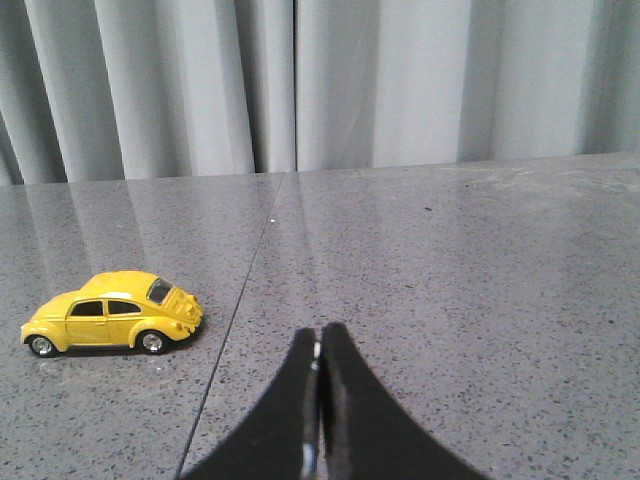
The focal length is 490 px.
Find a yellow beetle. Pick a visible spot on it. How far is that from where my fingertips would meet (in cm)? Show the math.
Where the fingertips would meet: at (329, 363), depth ≈ 11.7 cm
Yellow beetle: at (134, 309), depth ≈ 29.6 cm
Forward = object depth − fingertip depth = 29.6 − 11.7 = 17.9 cm
Right of the fingertips ≈ -11.2 cm
Down from the fingertips ≈ 1.6 cm
Distance = √(forward² + right² + down²) = √(17.9² + (-11.2)² + 1.6²) = 21.2 cm
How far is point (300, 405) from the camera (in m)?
0.079
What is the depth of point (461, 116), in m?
0.678
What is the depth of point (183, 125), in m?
0.709
